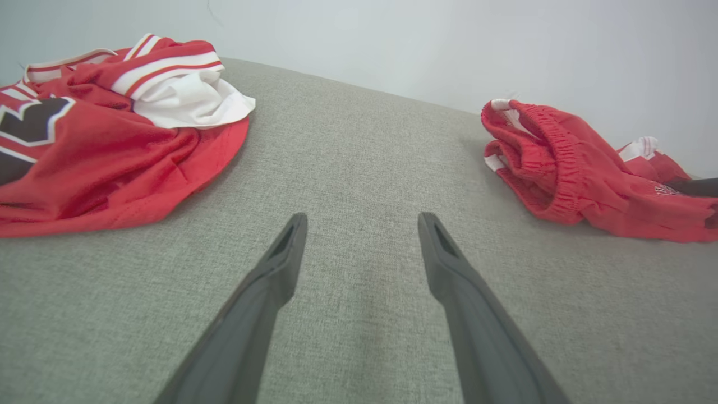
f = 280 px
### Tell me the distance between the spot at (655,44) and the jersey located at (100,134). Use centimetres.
I'd say 79.6 centimetres.

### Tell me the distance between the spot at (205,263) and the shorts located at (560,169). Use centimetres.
I'd say 24.8 centimetres.

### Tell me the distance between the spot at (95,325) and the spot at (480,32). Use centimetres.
I'd say 61.6 centimetres.

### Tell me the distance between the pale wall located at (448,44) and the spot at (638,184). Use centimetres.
I'd say 39.9 centimetres.

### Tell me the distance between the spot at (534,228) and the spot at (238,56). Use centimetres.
I'd say 57.7 centimetres.

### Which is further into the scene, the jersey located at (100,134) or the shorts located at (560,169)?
The shorts is deeper.

